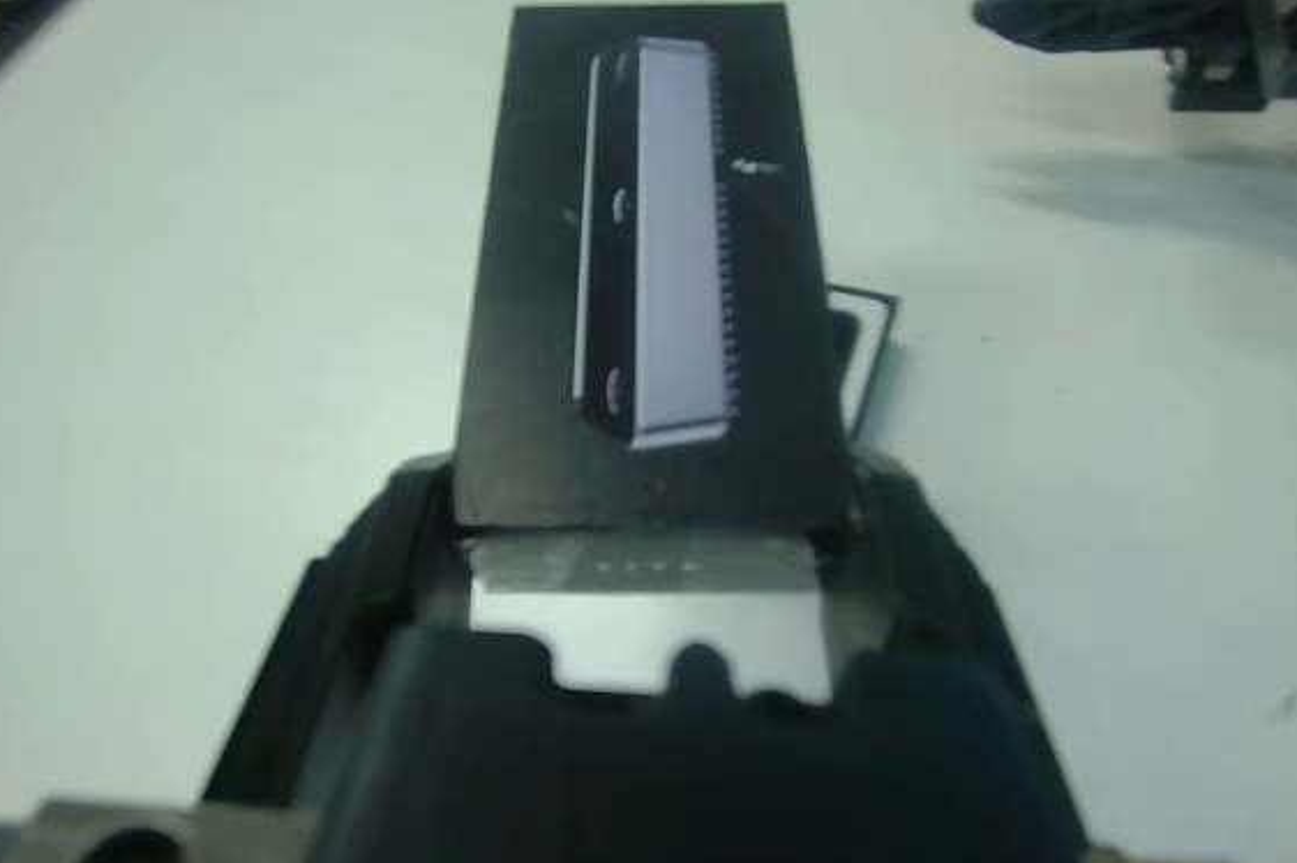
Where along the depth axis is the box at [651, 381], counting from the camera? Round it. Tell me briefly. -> Looking through the camera, the box at [651, 381] is about 4 in away.
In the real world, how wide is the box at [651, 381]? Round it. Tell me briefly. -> Width-wise, the box at [651, 381] comes in at 2 in.
